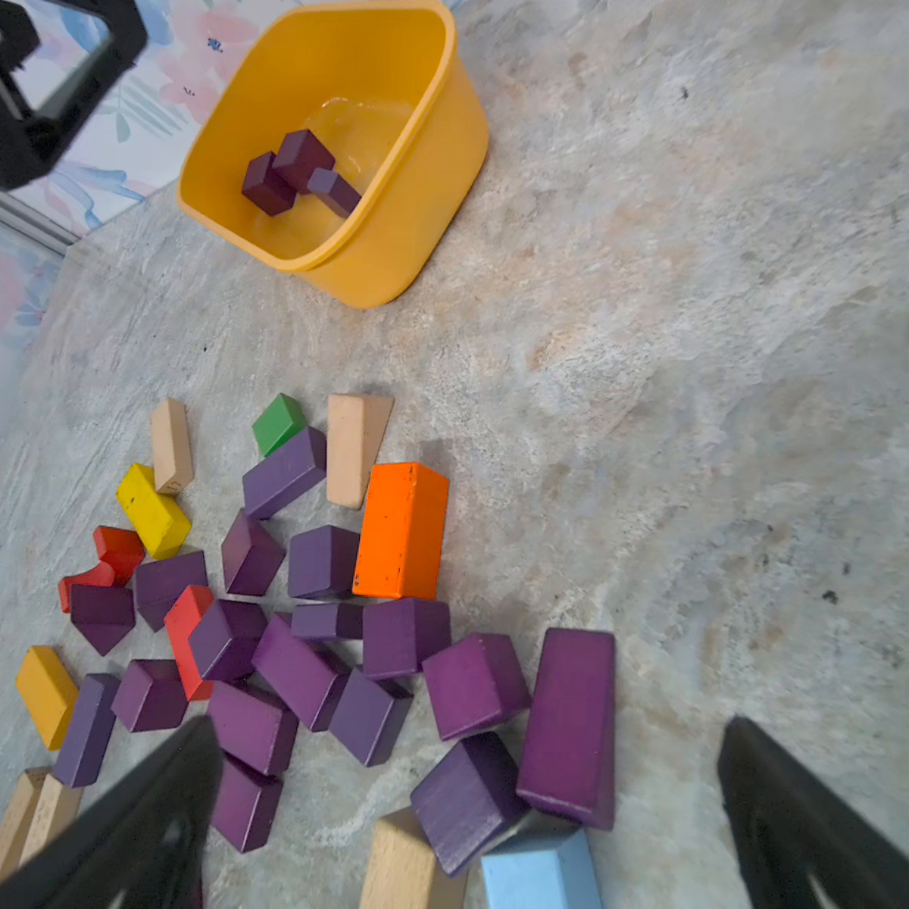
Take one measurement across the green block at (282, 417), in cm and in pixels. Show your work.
Actual size ≈ 3.7 cm
Endpoints: (255, 438), (300, 405)
Apparent size = √((300 - 255)² + (438 - 405)²) = 56 px
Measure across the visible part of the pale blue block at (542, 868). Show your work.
Actual size ≈ 4.3 cm
Endpoints: (482, 868), (594, 868)
Apparent size = 594 - 482 = 112 px
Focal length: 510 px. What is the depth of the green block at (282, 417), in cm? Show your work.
Distance from the camera = focal length × actual size / apparent size = 510 × 3.7 / 56 = 33.7 cm
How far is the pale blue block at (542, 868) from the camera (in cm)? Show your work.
Distance from the camera = focal length × actual size / apparent size = 510 × 4.3 / 112 = 19.6 cm
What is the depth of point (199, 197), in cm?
40.1
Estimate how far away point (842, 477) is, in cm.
19.5
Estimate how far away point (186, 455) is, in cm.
41.9
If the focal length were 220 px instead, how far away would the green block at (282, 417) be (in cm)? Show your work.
Distance from the camera = focal length × actual size / apparent size = 220 × 3.7 / 56 = 14.5 cm
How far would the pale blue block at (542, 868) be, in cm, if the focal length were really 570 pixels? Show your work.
Distance from the camera = focal length × actual size / apparent size = 570 × 4.3 / 112 = 21.9 cm
